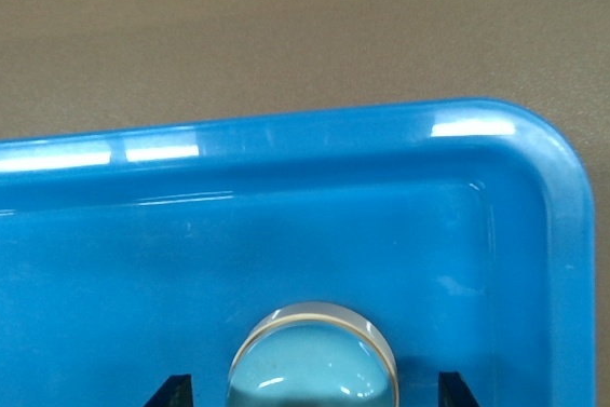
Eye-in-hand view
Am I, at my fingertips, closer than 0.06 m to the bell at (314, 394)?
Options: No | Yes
Yes
